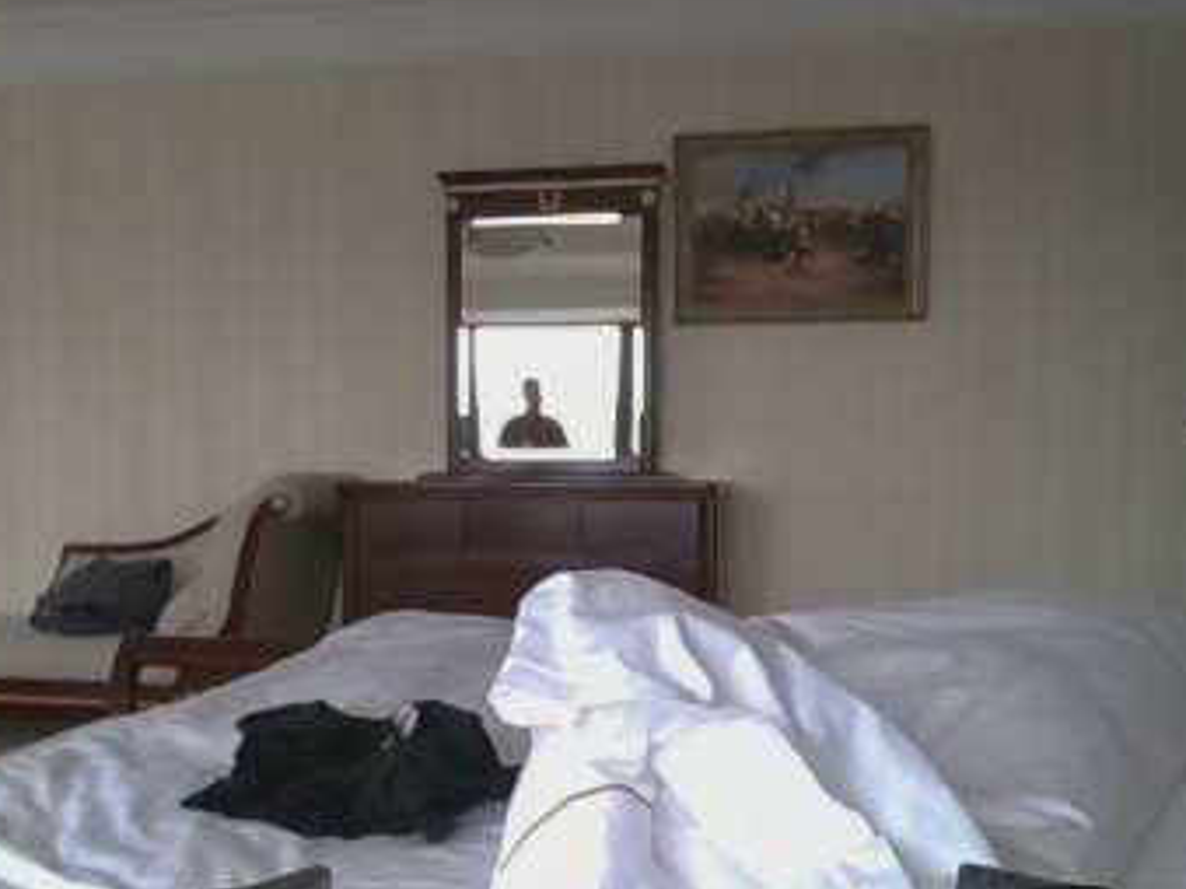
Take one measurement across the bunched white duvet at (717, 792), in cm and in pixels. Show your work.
Actual size ≈ 29.7 cm
Endpoints: (516, 792), (953, 792)
Size in pixels = 953 - 516 = 437 px
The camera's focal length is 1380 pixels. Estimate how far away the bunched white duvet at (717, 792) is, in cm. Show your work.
Distance = focal length · actual size / size in pixels = 1380 · 29.7 / 437 = 93.8 cm
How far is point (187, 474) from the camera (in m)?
4.85
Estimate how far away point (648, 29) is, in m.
4.43
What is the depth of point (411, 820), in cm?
124.6
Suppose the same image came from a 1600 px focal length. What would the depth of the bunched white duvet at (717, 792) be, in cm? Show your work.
Distance = focal length · actual size / size in pixels = 1600 · 29.7 / 437 = 108.7 cm
